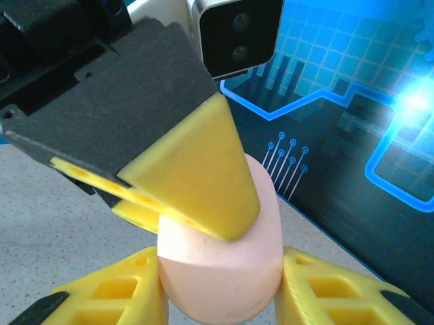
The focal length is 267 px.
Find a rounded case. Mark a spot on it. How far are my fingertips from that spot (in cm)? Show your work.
Where the fingertips would meet: pixel (222, 264), depth: about 9.3 cm
Rounded case: pixel (224, 285), depth: about 7.6 cm
Ahead = object depth - fingertip depth = 7.6 - 9.3 = -1.7 cm
Right of the fingertips: about 0.0 cm
Down from the fingertips: about 0.0 cm
Total distance = sqrt(ahead^2 + right^2 + down^2) = sqrt((-1.7)^2 + 0.0^2 + 0.0^2) = 1.7 cm
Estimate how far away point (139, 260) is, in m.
0.08
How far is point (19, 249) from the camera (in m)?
0.36
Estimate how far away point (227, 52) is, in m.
0.13
